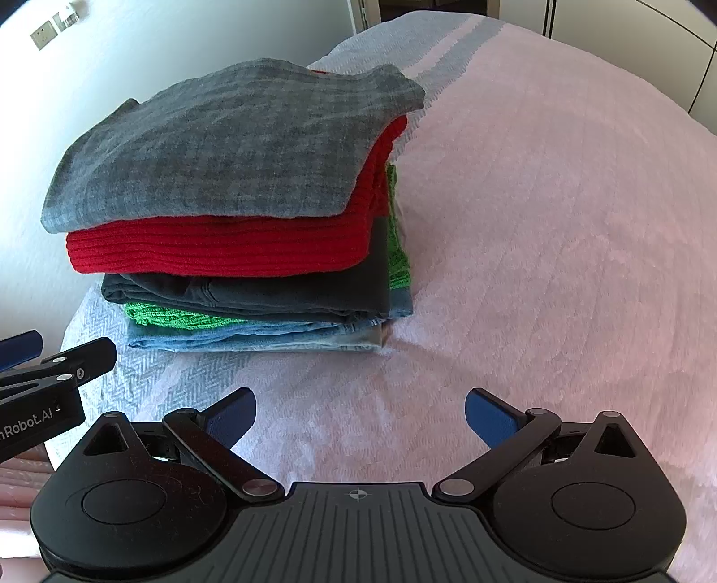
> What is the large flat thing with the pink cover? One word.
Bed
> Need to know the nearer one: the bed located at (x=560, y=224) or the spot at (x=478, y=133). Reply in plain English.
Comparing the bed located at (x=560, y=224) with the spot at (x=478, y=133), the nearer to the camera is the bed located at (x=560, y=224).
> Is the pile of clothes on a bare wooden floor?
No, it's on a bed.
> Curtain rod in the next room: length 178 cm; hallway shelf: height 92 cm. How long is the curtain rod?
The curtain rod is 178 cm long.
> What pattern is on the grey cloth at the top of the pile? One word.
Plaid
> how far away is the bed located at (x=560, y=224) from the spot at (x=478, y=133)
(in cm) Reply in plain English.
Going straight from the spot at (x=478, y=133) to the bed located at (x=560, y=224) covers 17.9 centimetres.
